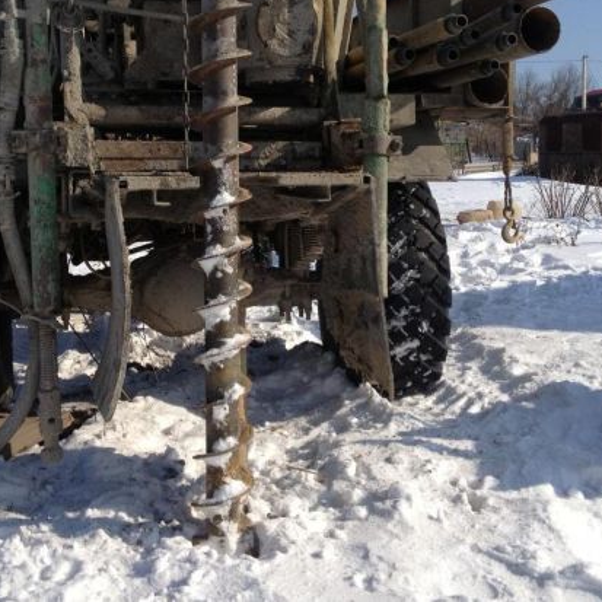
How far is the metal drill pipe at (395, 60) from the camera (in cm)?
338.1
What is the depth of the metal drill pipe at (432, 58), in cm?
324.2
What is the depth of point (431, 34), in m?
3.131
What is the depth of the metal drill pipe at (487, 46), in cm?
290.6
